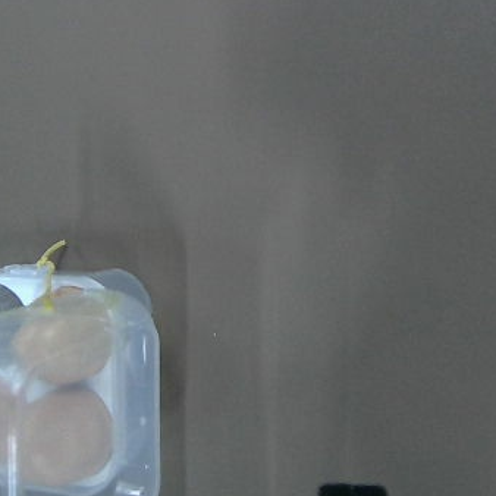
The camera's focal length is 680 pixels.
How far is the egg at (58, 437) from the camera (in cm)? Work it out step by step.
True size ≈ 3.9 cm
Endpoints: (19, 437), (110, 437)
Size in pixels = 110 − 19 = 91 px
Depth = focal length × true size / size in pixels = 680 × 3.9 / 91 = 29.1 cm
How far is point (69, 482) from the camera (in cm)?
30.5
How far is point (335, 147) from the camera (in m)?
0.313
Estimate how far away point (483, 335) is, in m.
0.293
